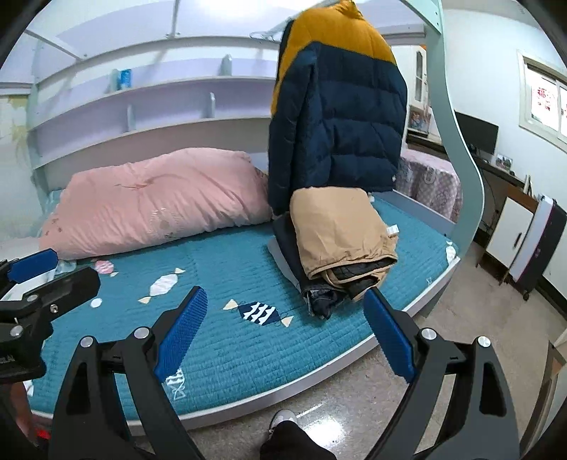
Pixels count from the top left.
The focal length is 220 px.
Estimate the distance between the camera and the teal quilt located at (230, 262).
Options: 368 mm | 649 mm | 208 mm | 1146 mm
649 mm
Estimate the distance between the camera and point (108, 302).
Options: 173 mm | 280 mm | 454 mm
454 mm
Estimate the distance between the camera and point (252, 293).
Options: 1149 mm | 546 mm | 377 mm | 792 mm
546 mm
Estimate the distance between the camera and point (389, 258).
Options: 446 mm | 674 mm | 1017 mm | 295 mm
446 mm
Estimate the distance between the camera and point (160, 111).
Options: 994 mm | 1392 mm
994 mm
